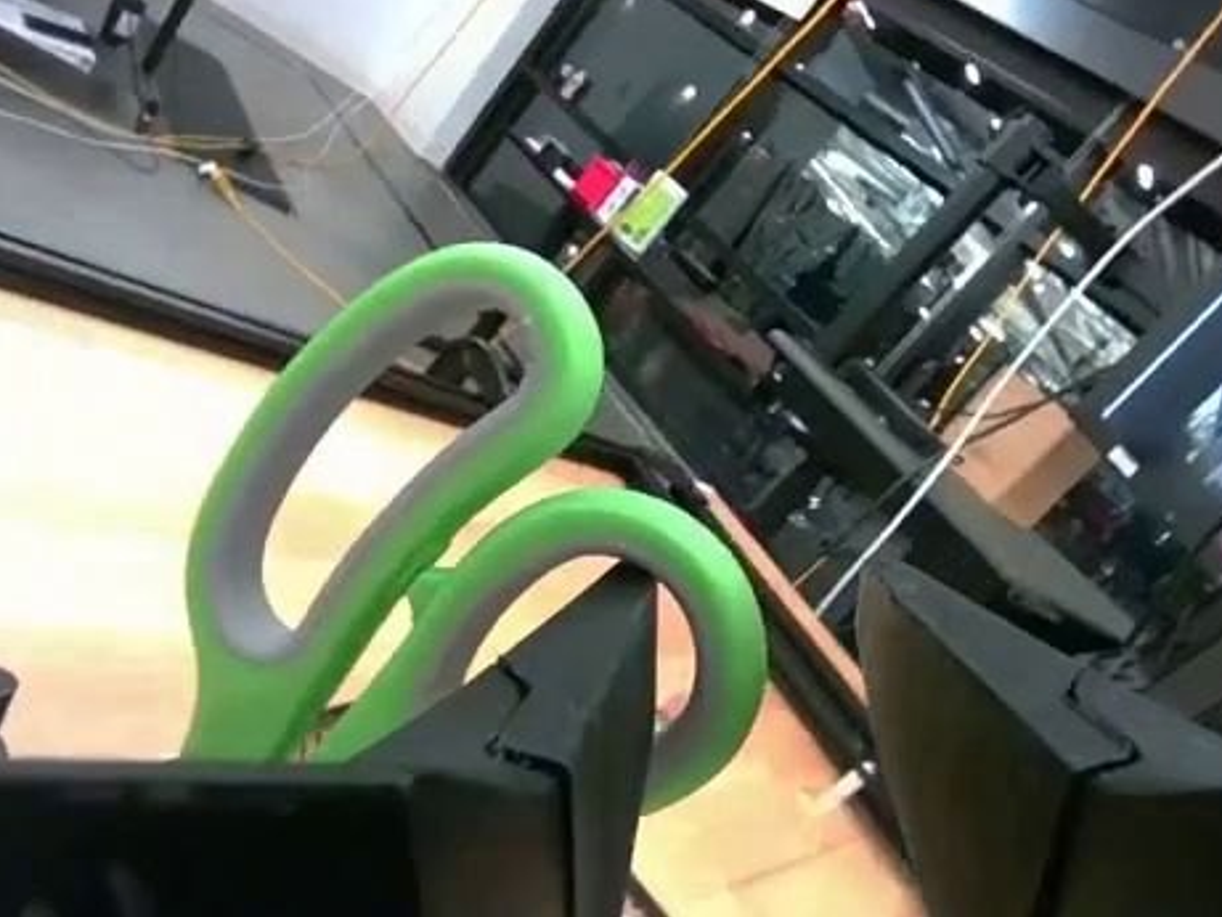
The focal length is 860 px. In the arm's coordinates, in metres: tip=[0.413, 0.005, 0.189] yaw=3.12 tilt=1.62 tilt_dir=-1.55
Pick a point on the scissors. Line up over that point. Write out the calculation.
Scissors: at (271, 666)
Where the gripper would land: below the image
Error right in the image ≈ -0.040 m
Error up in the image ≈ -0.002 m
Image right, in the arm's axes = (cos(yaw), sin(yaw)) = (cos(3.12), sin(3.12)) = (-1.000, 0.022)
Image up, in the arm's axes = (-sin(yaw), cos(yaw)) = (-0.022, -1.000)
Move = error right × image right + error up × image up = -0.040 × (-1.000, 0.022) + (-0.002) × (-0.022, -1.000) = (0.040, 0.001) m
New position = tip + move = (0.413, 0.005) + (0.040, 0.001) = (0.453, 0.006) m
Distance to move = √(0.040² + 0.001²) = 0.040 m
Lined up to begin with (within 0.02 m)? 0.040 ≥ 0.02, so no
